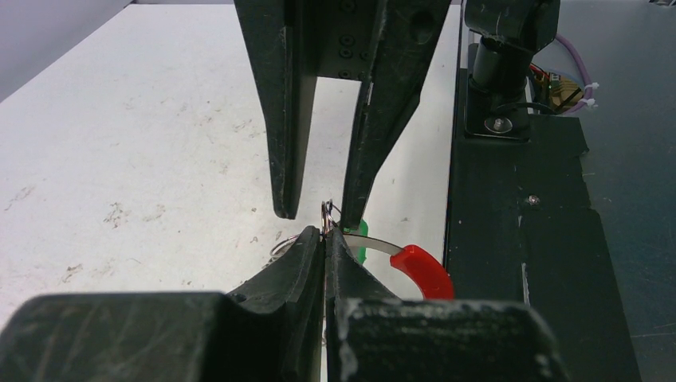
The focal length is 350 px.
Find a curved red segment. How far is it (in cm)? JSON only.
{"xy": [414, 262], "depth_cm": 16.4}
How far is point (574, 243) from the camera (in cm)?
30.5
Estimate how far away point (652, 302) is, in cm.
26.8
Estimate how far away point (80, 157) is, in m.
0.45
